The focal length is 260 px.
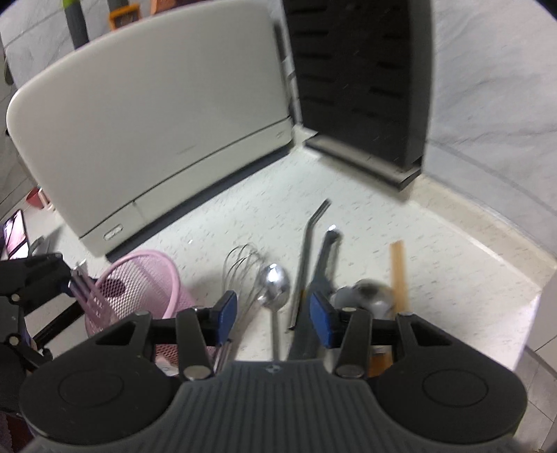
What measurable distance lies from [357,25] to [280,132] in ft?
0.783

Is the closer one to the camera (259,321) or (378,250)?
(259,321)

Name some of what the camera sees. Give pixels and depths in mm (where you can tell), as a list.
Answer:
- lit phone [16, 234]
- whisk [242, 265]: 285 mm
- worktop [216, 223]: 341 mm

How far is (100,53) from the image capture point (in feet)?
0.590

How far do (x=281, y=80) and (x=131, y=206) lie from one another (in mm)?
283

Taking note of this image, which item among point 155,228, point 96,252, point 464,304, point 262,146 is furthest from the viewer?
point 262,146

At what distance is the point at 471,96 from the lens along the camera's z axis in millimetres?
170

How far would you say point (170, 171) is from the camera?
1.053 feet

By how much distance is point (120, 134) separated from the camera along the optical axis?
0.821 feet

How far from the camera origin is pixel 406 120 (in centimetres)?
20.5

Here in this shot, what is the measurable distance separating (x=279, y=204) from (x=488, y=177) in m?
0.263

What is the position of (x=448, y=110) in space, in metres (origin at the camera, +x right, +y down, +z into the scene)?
(0.178, -0.127, 0.202)

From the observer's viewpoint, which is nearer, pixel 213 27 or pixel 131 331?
pixel 131 331

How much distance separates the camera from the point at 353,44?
0.194m

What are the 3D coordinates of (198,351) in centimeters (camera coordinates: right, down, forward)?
(-2.1, 3.2, 6.5)

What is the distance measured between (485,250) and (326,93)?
0.261m

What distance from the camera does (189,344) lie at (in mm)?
68

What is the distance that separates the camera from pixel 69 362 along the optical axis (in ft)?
0.153
